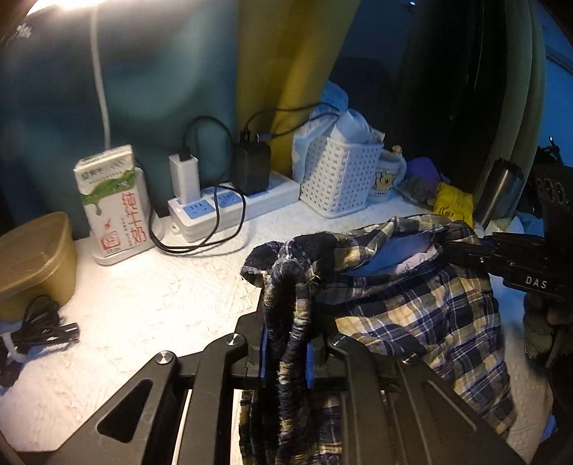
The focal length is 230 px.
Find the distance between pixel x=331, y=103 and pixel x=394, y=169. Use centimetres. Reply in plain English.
The 3D distance between pixel x=331, y=103 and pixel x=394, y=169 comes to 15.9 cm.

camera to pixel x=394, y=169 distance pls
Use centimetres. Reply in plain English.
From the lens, pixel x=394, y=169 is about 35.2 cm away.

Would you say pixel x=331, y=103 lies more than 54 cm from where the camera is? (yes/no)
No

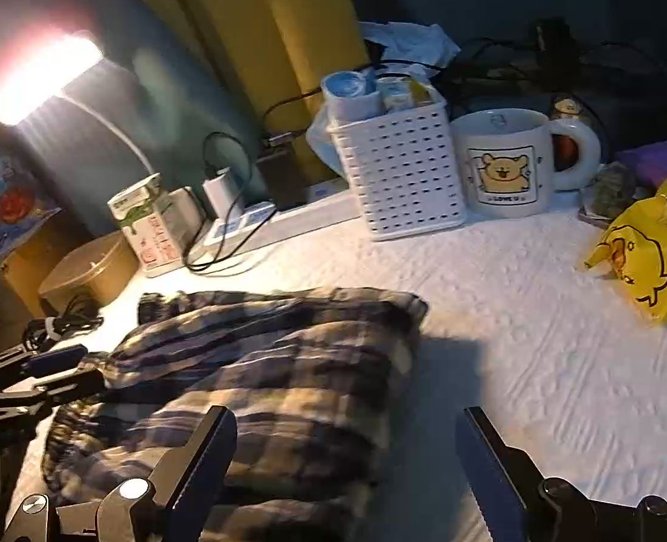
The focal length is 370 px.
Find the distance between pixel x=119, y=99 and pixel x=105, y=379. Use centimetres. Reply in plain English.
The 3D distance between pixel x=119, y=99 and pixel x=105, y=379 comes to 30.6 cm.

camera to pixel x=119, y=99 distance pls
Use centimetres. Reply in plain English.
From the lens, pixel x=119, y=99 is about 33.2 cm away.

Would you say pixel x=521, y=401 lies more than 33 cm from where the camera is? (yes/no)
No

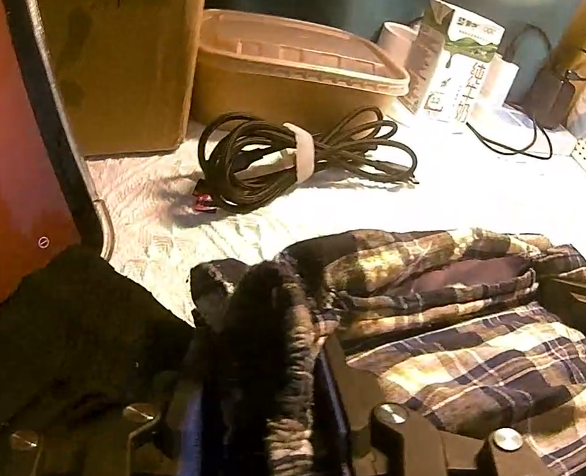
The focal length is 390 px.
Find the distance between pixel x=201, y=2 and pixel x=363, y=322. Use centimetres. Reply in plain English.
The 3D distance between pixel x=201, y=2 and pixel x=363, y=322 comes to 16.3 cm.

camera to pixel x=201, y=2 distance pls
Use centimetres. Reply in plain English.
From the lens, pixel x=201, y=2 is about 16.0 cm away.

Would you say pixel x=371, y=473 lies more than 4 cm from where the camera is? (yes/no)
Yes

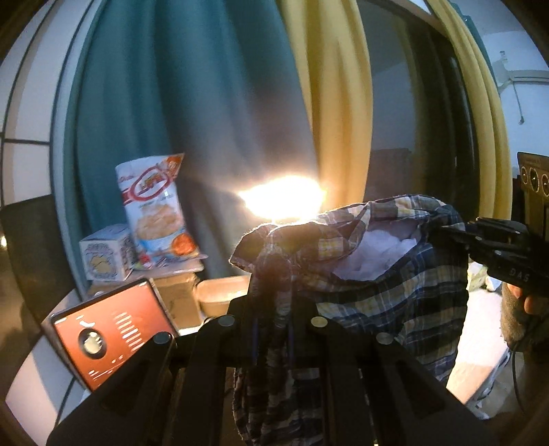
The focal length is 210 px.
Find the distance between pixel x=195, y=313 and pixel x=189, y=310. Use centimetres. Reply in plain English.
The 3D distance between pixel x=195, y=313 and pixel x=189, y=310 comes to 1.6 cm.

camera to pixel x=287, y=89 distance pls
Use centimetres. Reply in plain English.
From the lens, pixel x=287, y=89 is about 42.5 cm away.

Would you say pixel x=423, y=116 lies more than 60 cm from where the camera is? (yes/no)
Yes

